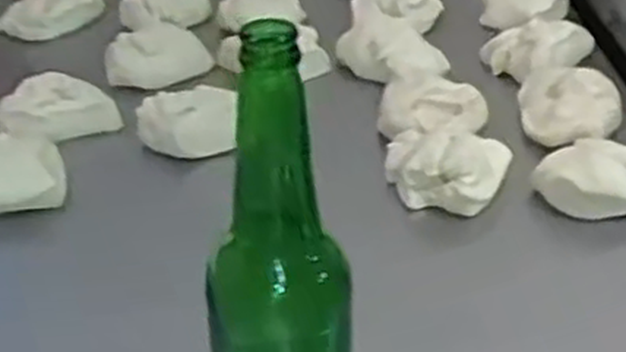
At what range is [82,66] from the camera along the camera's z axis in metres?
1.06

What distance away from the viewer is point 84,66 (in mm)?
1061

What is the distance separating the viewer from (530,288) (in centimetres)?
75.5

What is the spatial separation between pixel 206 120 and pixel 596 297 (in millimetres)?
356

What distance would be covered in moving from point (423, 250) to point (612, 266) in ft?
0.49

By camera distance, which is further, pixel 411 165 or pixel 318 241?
pixel 411 165

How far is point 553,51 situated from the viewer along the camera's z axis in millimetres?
963

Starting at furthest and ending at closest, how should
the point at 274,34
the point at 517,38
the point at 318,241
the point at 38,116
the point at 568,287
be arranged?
the point at 517,38 → the point at 38,116 → the point at 568,287 → the point at 318,241 → the point at 274,34

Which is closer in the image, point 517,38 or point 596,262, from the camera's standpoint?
point 596,262

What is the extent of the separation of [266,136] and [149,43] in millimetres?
546

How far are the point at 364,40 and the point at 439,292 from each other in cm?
32.0

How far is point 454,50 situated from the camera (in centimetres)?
101.3

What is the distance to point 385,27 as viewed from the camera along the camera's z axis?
3.232 ft

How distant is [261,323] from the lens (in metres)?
0.48

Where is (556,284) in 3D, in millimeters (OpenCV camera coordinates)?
(193, 86, 752)

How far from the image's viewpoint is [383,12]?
101.9 centimetres

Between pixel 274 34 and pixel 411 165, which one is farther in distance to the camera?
pixel 411 165

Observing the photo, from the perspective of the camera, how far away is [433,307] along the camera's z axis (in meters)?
0.76

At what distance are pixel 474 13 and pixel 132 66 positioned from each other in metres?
0.40

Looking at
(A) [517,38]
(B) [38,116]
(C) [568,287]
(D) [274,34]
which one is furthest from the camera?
(A) [517,38]

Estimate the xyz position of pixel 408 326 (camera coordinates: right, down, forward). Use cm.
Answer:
(7.6, 11.9, 74.8)

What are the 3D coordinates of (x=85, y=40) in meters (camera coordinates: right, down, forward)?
(-0.250, -0.150, 1.038)

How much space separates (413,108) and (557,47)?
0.692 feet
